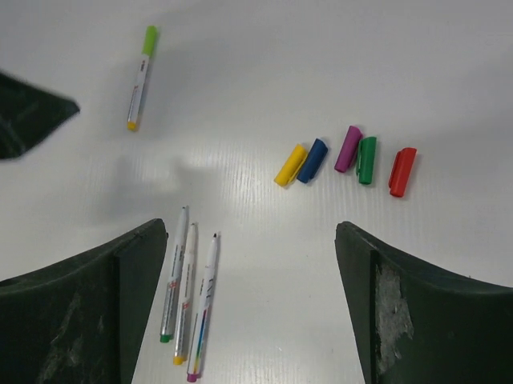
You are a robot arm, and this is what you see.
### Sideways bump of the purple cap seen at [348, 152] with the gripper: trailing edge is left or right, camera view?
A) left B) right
A

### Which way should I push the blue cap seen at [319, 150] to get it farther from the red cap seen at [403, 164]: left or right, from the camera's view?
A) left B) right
A

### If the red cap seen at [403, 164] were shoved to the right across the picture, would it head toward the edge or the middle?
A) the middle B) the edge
B

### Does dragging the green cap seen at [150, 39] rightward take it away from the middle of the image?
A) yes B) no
B

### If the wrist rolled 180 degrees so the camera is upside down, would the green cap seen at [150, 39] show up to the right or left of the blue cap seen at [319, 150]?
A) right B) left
A

